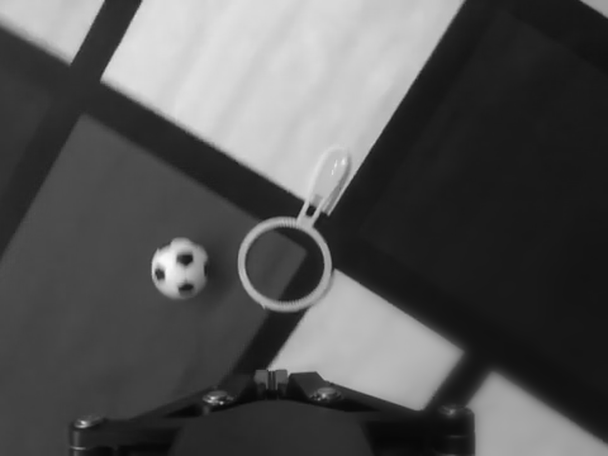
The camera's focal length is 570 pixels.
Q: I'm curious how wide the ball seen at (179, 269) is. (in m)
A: 0.033 m
